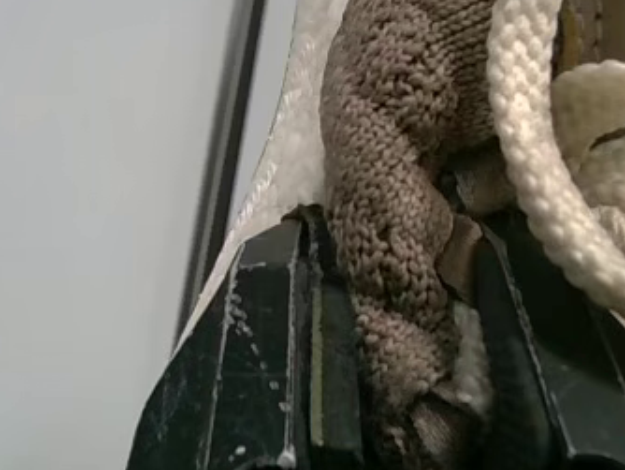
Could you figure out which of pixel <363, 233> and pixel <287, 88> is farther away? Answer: pixel <287, 88>
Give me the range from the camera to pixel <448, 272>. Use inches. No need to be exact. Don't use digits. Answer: three inches
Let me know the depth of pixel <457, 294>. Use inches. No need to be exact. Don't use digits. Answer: three inches
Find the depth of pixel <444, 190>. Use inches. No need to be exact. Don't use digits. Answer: three inches
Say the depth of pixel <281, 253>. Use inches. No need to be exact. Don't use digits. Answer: three inches
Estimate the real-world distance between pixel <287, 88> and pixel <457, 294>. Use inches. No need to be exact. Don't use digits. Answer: two inches
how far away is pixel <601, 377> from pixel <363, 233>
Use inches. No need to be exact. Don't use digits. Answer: one inch
